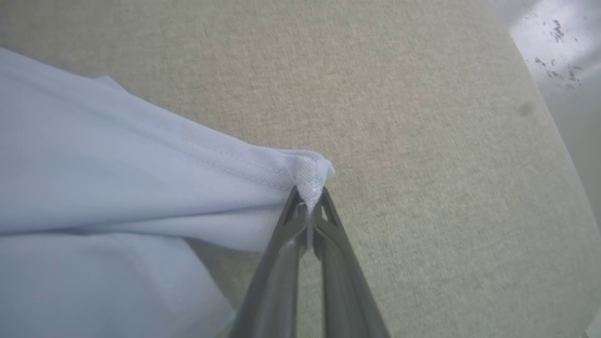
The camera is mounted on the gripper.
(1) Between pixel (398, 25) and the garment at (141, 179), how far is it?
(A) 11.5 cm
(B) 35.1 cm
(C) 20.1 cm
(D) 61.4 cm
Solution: C
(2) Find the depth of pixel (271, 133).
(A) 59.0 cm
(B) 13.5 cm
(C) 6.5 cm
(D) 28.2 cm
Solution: B
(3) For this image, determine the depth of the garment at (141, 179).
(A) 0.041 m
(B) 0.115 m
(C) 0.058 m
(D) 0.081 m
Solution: B
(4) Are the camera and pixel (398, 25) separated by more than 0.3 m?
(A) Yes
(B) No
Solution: B
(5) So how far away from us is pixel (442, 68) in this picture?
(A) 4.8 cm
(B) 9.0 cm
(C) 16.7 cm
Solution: C
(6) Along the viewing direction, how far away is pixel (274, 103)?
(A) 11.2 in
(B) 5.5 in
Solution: B
